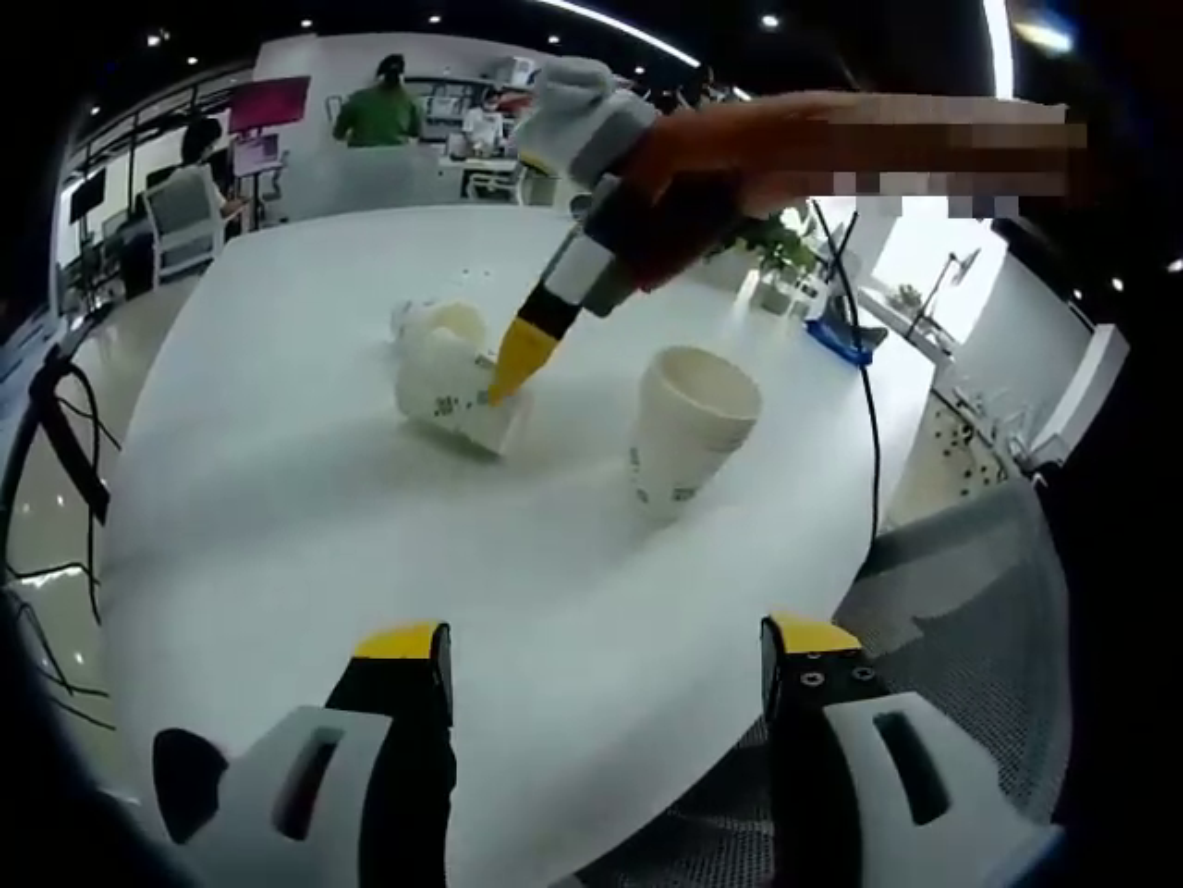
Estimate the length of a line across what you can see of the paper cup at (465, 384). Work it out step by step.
Actual size ~ 6.0 cm
Edge pixels: (443, 430), (482, 352)
Apparent size = sqrt((482 - 443)**2 + (430 - 352)**2) = 87 px
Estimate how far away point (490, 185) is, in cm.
219.9
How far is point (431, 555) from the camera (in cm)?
21.0
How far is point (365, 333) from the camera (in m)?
0.353
